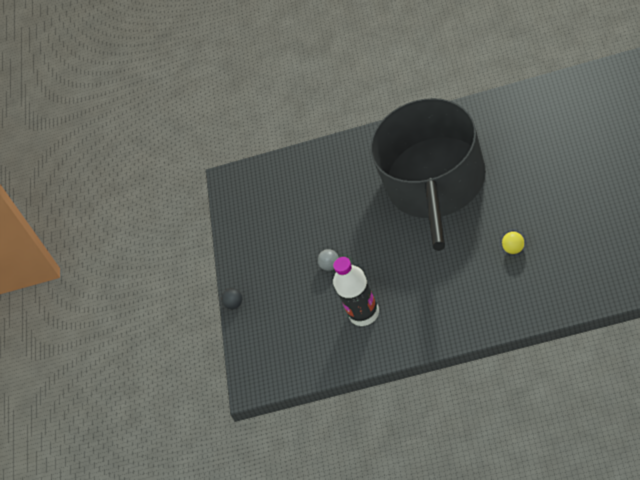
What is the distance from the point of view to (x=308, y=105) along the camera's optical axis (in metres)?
4.352

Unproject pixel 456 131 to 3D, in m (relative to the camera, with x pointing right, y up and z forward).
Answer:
(0.262, 0.208, 2.936)

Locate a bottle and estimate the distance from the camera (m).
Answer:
(355, 293), 2.687 m

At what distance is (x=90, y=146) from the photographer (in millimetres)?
4494

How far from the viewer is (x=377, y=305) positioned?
9.098ft

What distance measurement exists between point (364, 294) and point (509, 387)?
103.9 centimetres

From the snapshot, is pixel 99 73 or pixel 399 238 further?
pixel 99 73

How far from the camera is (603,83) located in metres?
2.944

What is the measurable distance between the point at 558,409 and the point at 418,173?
0.903 metres

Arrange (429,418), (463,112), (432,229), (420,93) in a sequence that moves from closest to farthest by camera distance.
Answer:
1. (432,229)
2. (463,112)
3. (429,418)
4. (420,93)

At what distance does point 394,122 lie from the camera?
2911mm

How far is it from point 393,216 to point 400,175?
95mm

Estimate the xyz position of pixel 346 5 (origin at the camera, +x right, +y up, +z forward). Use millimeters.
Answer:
(79, 698, 4547)

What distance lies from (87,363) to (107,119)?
855 millimetres

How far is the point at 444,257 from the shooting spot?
2806mm

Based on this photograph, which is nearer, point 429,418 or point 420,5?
point 429,418

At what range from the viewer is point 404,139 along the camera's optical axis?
9.695ft

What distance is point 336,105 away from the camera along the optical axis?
170.19 inches
